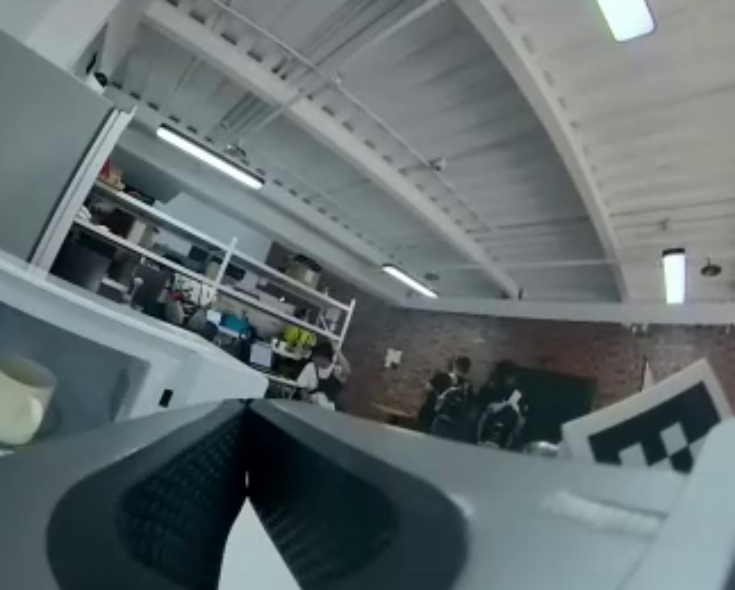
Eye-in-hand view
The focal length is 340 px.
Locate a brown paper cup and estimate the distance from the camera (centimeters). no brown paper cup visible
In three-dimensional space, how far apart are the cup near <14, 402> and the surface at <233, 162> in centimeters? roughly 273 centimeters
